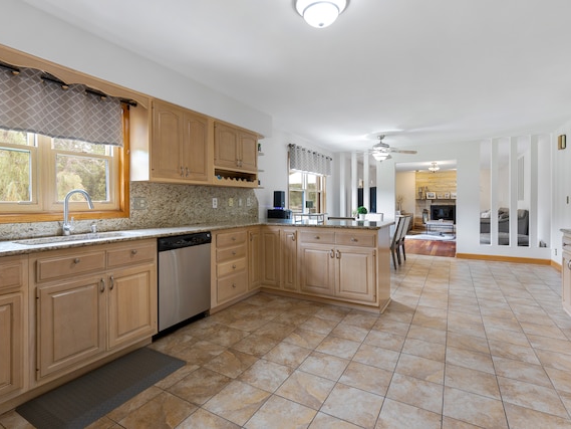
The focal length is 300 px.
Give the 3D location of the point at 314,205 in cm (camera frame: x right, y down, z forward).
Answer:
(65, -20, 684)

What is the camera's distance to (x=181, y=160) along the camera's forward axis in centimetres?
298

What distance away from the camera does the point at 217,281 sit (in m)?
3.06

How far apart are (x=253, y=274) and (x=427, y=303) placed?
1.98m

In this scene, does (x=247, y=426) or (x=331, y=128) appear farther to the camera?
(x=331, y=128)

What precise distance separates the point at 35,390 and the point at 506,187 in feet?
39.8

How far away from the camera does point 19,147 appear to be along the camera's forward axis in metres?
2.16

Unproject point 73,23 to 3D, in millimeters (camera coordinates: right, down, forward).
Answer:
(-1500, -1350, 2151)

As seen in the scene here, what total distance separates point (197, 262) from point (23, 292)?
1.30 m

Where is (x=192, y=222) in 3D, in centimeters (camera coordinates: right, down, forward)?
(-106, 9, 345)

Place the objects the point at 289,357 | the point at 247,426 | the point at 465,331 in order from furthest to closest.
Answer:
1. the point at 465,331
2. the point at 289,357
3. the point at 247,426

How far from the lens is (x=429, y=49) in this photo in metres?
2.54

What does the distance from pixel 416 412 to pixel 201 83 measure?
10.8 feet

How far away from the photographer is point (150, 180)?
2.71 metres

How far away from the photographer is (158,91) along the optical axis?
2773 millimetres

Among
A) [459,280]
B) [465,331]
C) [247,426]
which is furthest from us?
[459,280]

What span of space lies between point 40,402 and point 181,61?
2.69 metres

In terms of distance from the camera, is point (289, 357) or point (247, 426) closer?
point (247, 426)

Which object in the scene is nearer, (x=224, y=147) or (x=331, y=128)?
(x=224, y=147)

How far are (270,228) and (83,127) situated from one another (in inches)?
81.7

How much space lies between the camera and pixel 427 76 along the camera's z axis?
3.07m

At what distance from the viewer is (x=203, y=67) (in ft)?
9.45

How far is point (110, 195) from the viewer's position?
2777 millimetres
